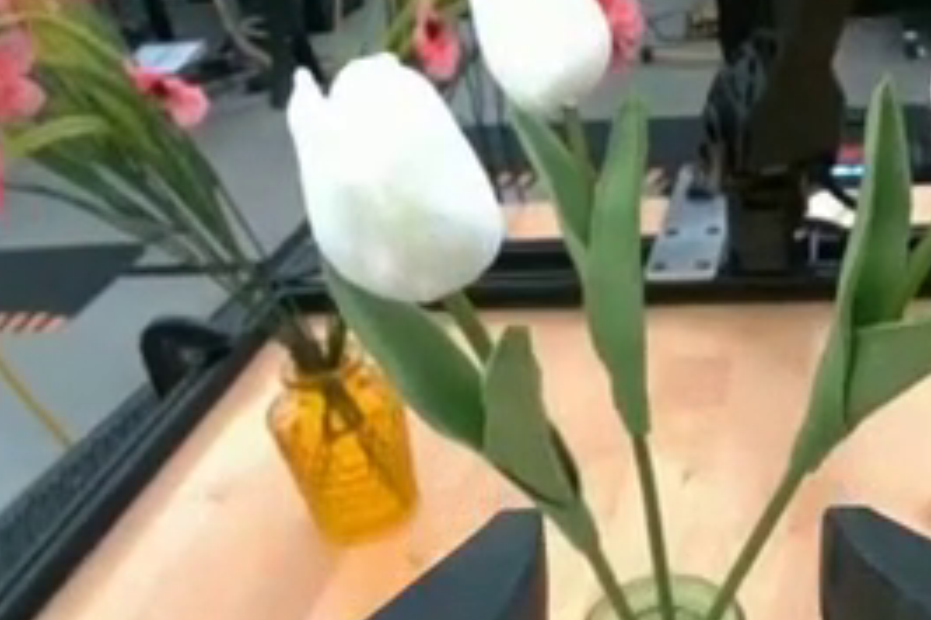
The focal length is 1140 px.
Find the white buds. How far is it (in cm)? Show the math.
Pixel: (397, 176)
Edges: (348, 63), (436, 299)
Size in the image = √((436 − 348)² + (299 − 63)²) = 252 px
Real size ≈ 4.6 cm
Distance from the camera = focal length × real size ÷ size in the image = 1140 × 4.6 ÷ 252 = 20.8 cm
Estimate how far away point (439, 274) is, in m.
0.216
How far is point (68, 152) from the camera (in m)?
0.449
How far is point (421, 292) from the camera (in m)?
0.218
